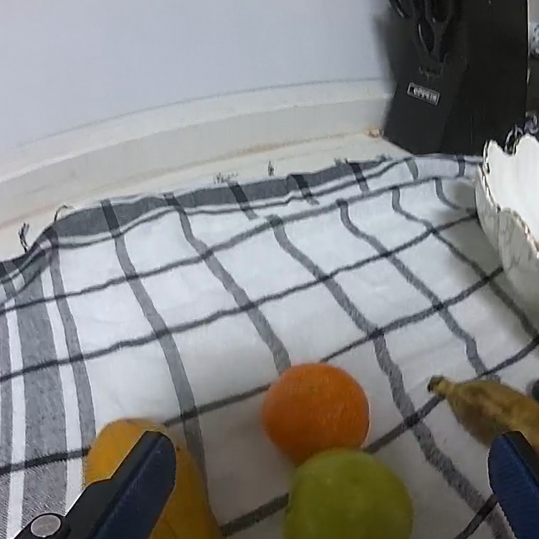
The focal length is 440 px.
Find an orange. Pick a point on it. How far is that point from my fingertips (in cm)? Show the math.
Where the fingertips would meet: pixel (331, 431), depth ≈ 13.1 cm
Orange: pixel (315, 410), depth ≈ 17.2 cm
Forward = object depth − fingertip depth = 17.2 − 13.1 = 4.1 cm
Right of the fingertips ≈ -0.7 cm
Down from the fingertips ≈ 0.2 cm
Distance = √(forward² + right² + down²) = √(4.1² + (-0.7)² + 0.2²) = 4.2 cm
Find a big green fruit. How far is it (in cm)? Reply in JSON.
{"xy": [350, 510], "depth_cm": 13.2}
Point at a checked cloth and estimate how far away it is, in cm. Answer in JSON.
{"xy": [167, 309], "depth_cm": 25.0}
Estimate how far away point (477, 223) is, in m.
0.348
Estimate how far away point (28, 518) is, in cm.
14.9
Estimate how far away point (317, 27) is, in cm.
38.1
